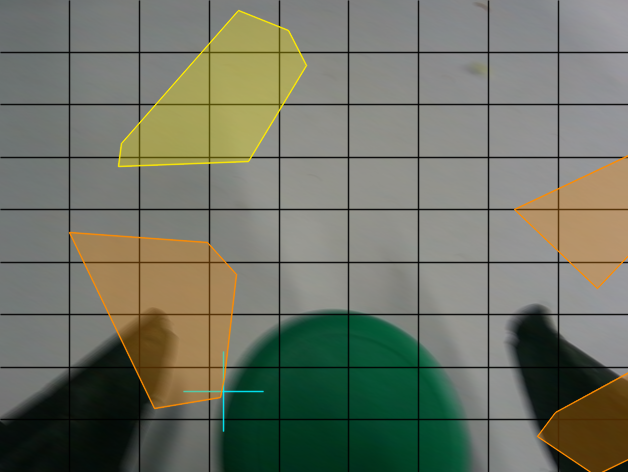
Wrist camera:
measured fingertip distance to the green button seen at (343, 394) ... 33 mm
